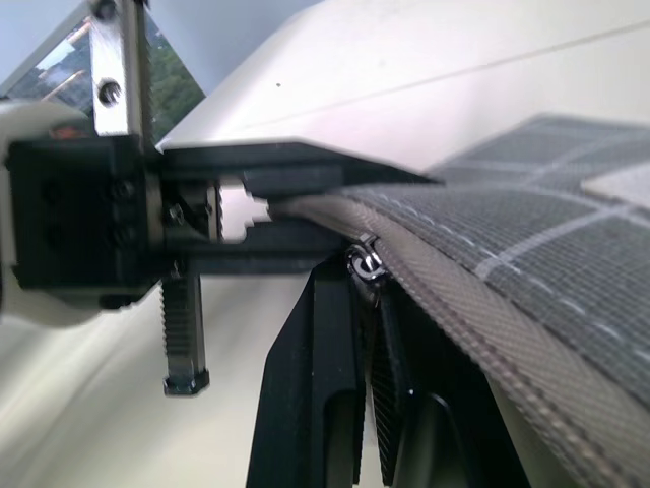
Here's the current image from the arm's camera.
### How far away from the viewer does the point at 42,117 sit? Use a full sentence.
From the viewpoint of this photo, the point at 42,117 is 0.09 m away.

### the depth at the point at 433,314? Use a full sentence.
The distance between the camera and the point at 433,314 comes out to 0.06 m.

### how far away is the point at 18,388 from the camera in this shot
Tell me briefly.
The depth of the point at 18,388 is 0.26 m.

